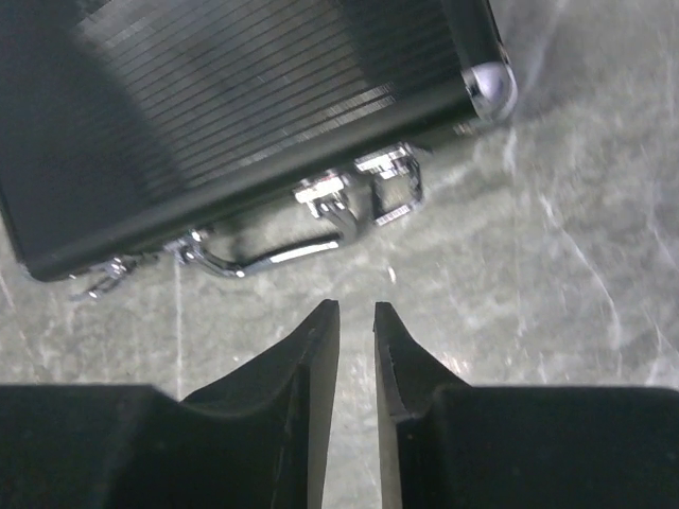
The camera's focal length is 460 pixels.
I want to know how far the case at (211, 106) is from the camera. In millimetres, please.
around 215 mm
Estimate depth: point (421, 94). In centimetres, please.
around 17.5 cm
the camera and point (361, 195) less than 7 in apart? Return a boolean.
false
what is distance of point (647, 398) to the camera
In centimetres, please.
around 3.2 cm
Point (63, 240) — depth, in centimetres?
around 27.0 cm
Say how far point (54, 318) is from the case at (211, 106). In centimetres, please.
around 27.3 cm
